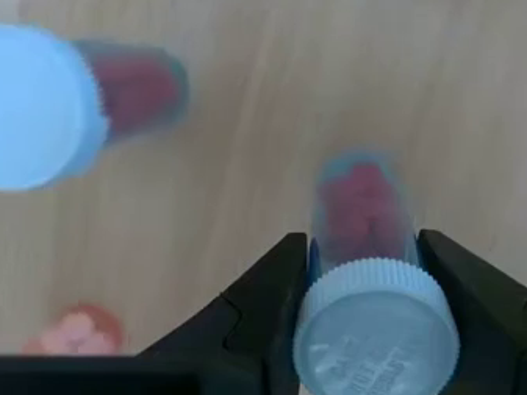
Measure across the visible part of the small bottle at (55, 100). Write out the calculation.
Real size ≈ 2.4 cm
Opposite edges: (55, 36), (55, 181)
Size in the image = 181 - 36 = 145 px
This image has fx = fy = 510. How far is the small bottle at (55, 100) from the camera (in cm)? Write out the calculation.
Distance = focal length * real size / size in the image = 510 * 2.4 / 145 = 8.4 cm
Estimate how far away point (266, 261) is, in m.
0.09
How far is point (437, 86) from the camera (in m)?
0.14
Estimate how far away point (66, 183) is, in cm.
15.4
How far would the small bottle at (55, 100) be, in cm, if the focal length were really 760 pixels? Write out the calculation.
Distance = focal length * real size / size in the image = 760 * 2.4 / 145 = 12.6 cm
